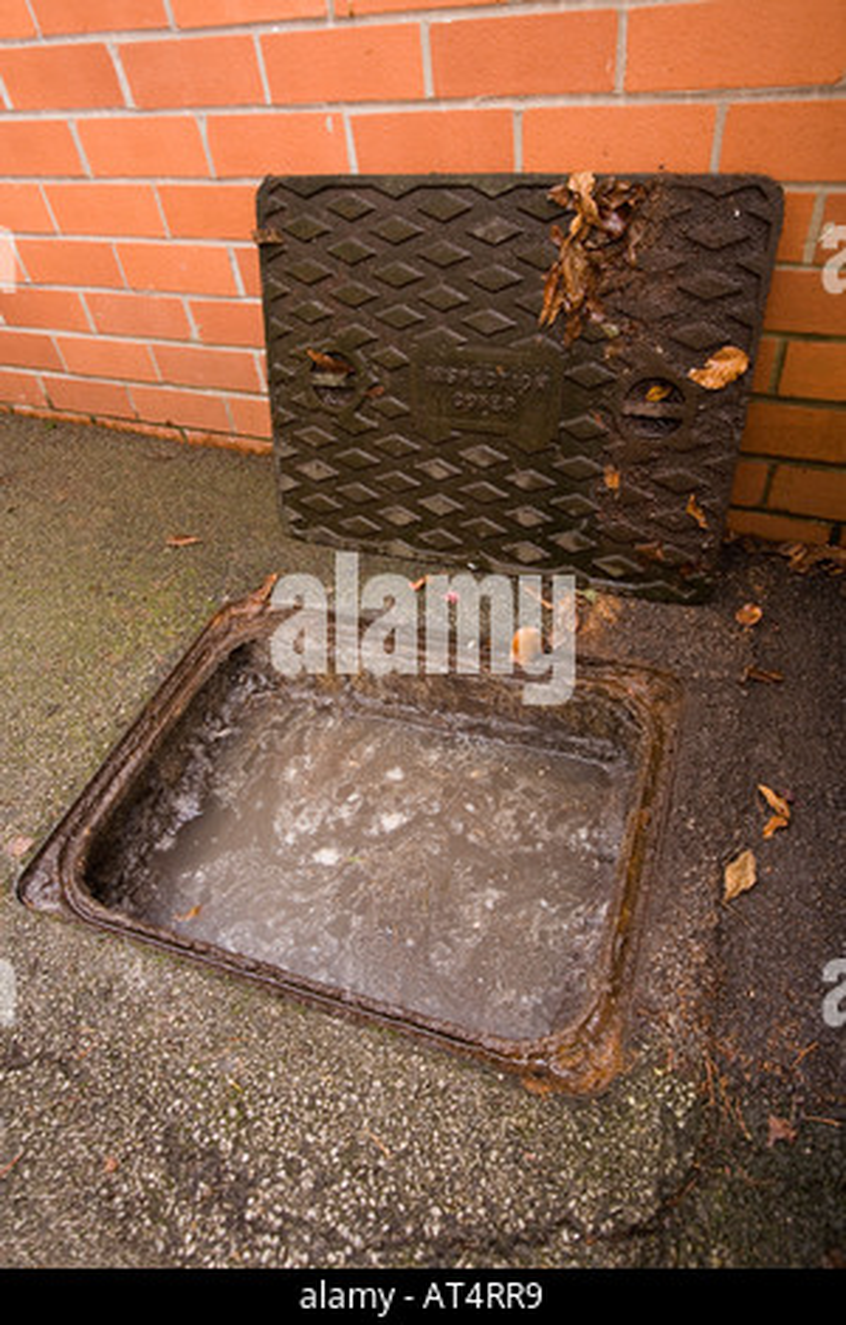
- length (the brick located at (618, 136)): 21.4 cm.
- width of the diamond patterned metal cover located at (506, 384) in scene: 58.9 cm.
- estimated depth of the brick located at (618, 136): 106.8 cm.
